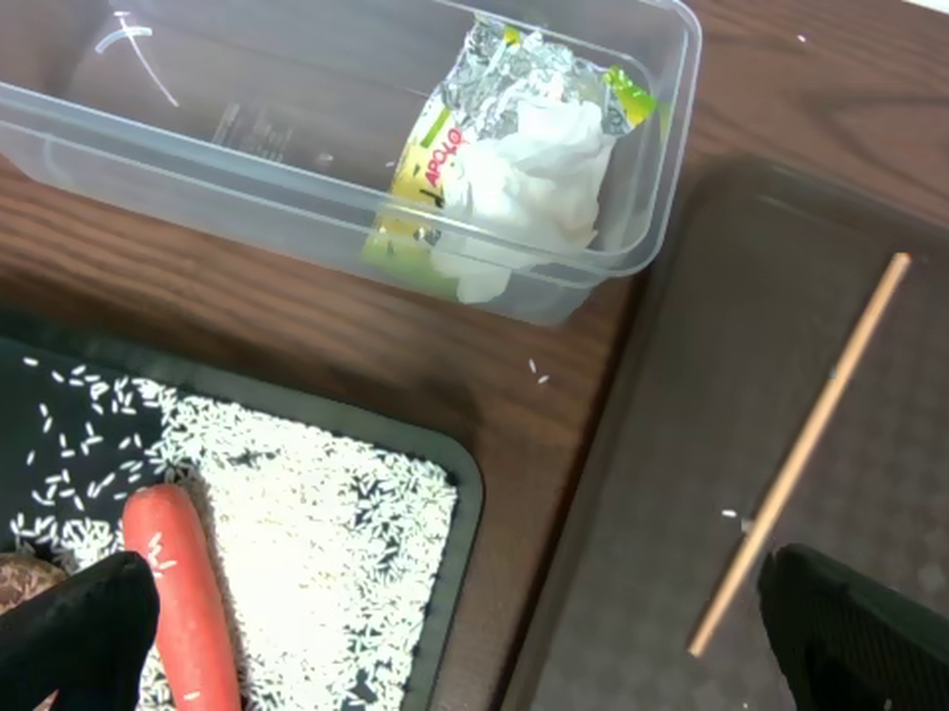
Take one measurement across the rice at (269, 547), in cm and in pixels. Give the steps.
Real span ≈ 10.5 cm
Edge pixels: (239, 663), (303, 424)
Apparent span = √((303 - 239)² + (663 - 424)²) = 247 px
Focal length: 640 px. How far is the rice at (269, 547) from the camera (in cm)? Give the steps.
Distance from the camera = focal length × real span / apparent span = 640 × 10.5 / 247 = 27.2 cm
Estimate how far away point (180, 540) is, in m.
0.257
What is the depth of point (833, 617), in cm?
7.9
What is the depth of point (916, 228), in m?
0.357
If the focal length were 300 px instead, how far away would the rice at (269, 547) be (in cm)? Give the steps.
Distance from the camera = focal length × real span / apparent span = 300 × 10.5 / 247 = 12.8 cm
